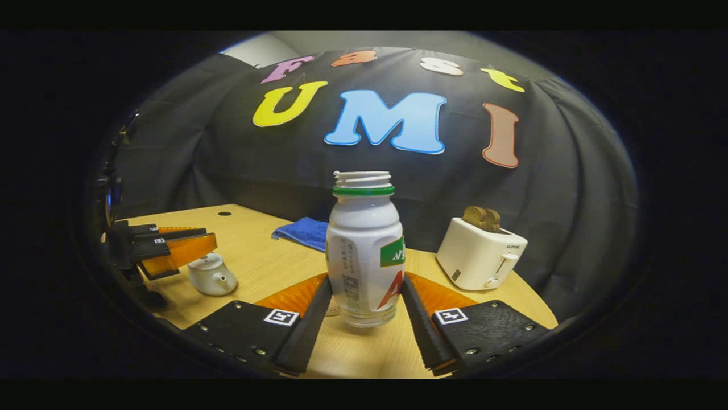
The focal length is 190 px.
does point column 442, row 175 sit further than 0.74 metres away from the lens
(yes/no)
no
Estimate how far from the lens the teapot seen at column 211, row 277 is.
Depth: 0.167 metres.
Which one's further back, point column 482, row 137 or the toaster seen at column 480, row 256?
Point column 482, row 137 is the farther one.
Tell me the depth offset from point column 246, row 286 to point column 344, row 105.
0.269 metres more distance.
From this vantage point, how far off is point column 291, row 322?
The depth is 0.070 metres.
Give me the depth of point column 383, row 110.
0.472 metres from the camera.
